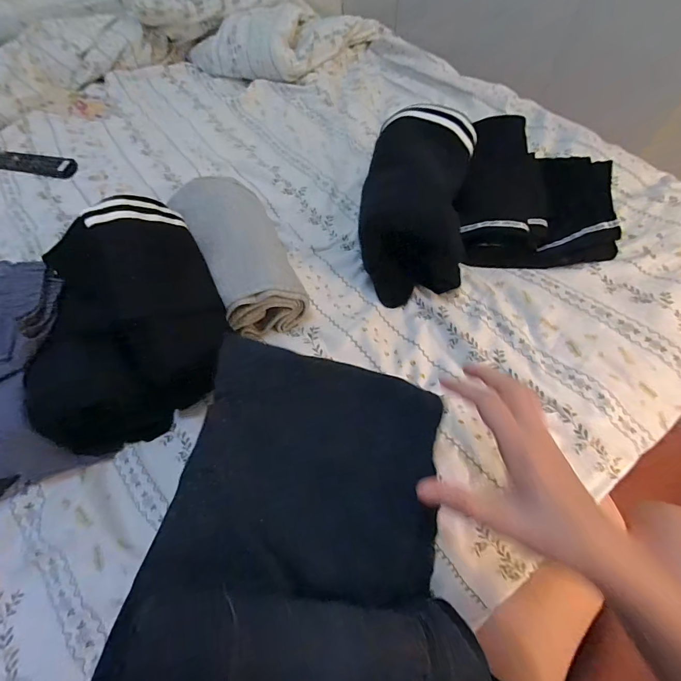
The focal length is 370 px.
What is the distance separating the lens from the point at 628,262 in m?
0.512

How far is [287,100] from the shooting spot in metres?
0.789

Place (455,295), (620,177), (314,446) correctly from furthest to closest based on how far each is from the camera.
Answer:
(620,177)
(455,295)
(314,446)

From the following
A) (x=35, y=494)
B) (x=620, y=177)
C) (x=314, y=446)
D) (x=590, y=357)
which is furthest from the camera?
(x=620, y=177)

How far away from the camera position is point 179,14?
0.834 m

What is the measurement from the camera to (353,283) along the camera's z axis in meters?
0.534

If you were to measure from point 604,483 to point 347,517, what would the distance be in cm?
29.7

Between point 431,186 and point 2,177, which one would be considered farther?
point 2,177

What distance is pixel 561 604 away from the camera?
1.218 feet

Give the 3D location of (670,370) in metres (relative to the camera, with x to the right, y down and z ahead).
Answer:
(0.397, 0.036, 0.440)

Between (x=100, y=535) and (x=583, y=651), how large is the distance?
49.0cm

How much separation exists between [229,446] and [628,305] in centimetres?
51.6

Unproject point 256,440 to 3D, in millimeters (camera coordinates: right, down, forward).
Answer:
(-73, 88, 320)

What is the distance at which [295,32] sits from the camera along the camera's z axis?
0.807 metres

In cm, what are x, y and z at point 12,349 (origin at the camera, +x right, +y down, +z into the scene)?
(-33.5, 0.9, 37.2)

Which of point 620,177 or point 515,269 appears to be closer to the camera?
point 515,269

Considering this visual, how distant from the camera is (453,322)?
476 mm

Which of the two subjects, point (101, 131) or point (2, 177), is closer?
point (2, 177)

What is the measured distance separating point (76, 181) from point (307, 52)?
1.800 feet

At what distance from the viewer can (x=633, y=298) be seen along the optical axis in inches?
19.02

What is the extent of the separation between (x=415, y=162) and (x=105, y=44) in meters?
0.866

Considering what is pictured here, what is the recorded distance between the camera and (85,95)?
0.844 meters

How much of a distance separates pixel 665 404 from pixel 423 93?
0.706 meters
